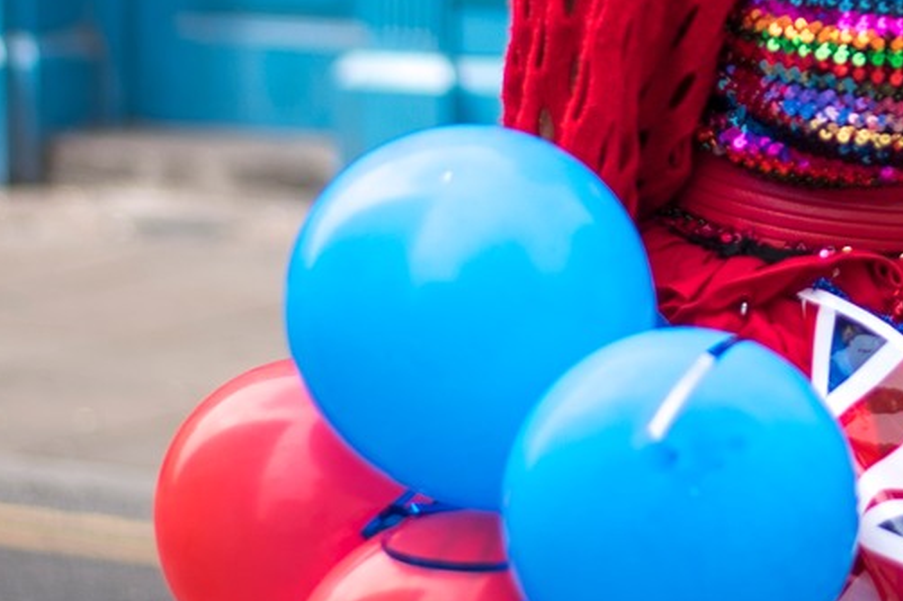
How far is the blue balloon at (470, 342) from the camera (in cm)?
277.9
